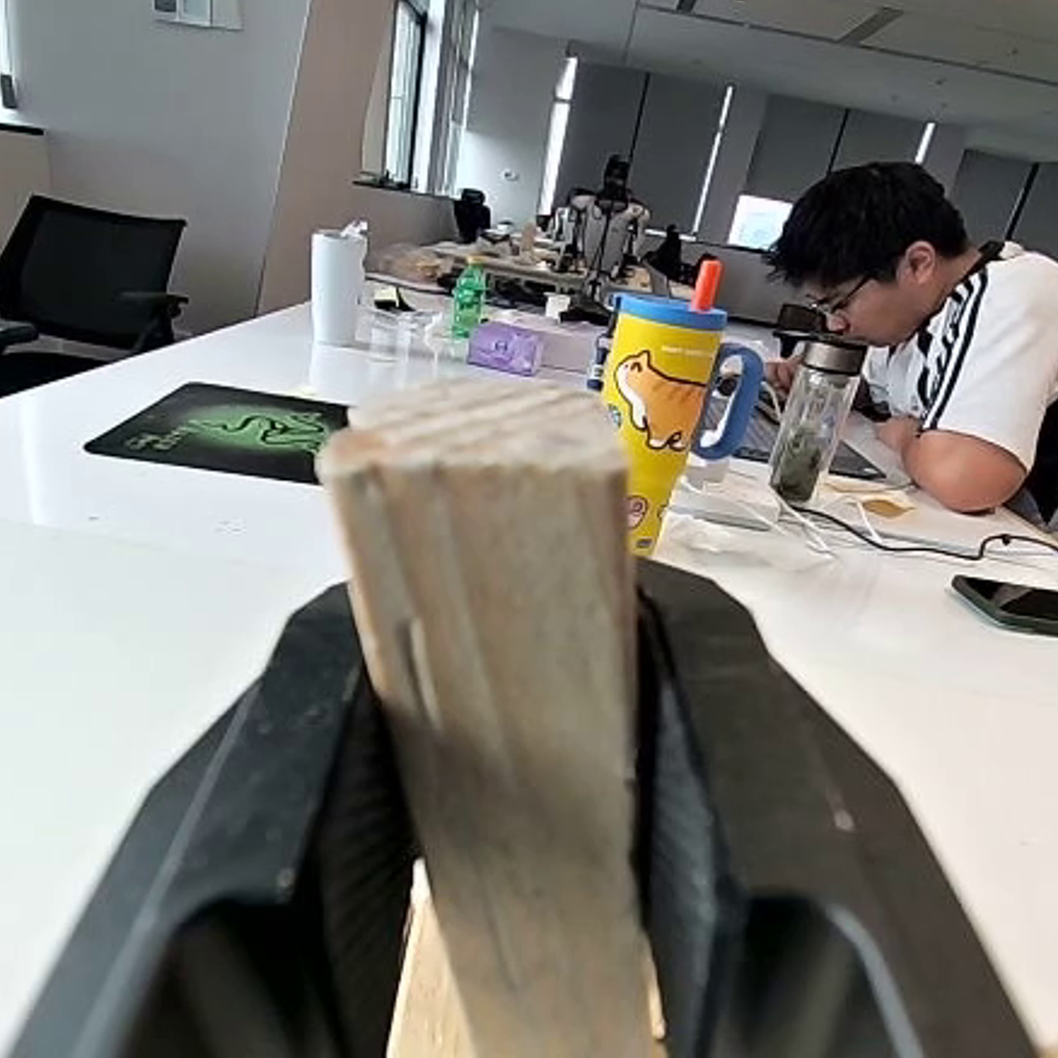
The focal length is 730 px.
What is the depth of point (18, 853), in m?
0.270
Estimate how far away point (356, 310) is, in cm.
120.5
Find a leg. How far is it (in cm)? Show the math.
Location: (506, 699)
Edge pixels: (392, 733), (635, 709)
Apparent span = √((635 − 392)² + (733 − 709)²) = 244 px
Actual span ≈ 2.3 cm
Distance = focal length × actual span ÷ apparent span = 730 × 2.3 ÷ 244 = 6.9 cm
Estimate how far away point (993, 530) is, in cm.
81.3
